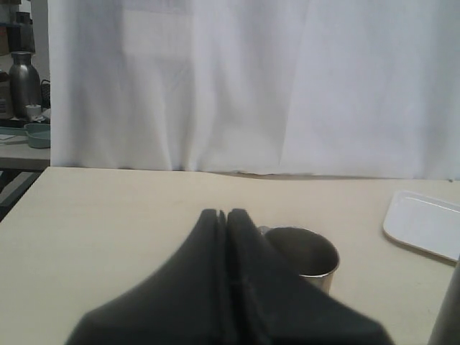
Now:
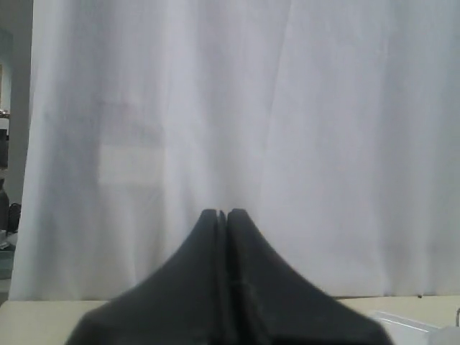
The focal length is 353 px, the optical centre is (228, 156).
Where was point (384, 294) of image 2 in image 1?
[414, 176]
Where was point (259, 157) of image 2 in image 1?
[298, 28]
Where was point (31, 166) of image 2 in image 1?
[54, 32]
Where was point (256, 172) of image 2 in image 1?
[294, 45]
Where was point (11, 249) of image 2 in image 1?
[47, 122]
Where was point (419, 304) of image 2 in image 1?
[449, 187]
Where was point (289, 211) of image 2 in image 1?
[325, 90]
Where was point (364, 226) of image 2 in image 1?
[405, 108]
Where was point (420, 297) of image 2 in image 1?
[451, 181]
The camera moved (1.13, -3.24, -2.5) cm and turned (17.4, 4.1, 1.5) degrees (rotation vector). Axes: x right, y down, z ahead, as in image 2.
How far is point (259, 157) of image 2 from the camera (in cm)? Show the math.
Match in image 1: (298, 28)
Lens distortion: small
Without the rotation = (298, 28) rotated by (-17.4, -4.1, -1.5) degrees = (267, 140)
Shift in y = 140 - 157 = -17 px
Pixels from centre = 140 - 156 = -16 px
Depth = (focal length · move down - pixels from centre · move ahead) / shift = (353 · (-3.24) - (-16) · (-2.5)) / (-17) = (-1143.72 - 40) / (-17) = -1183.72 / (-17) = 69.6 cm
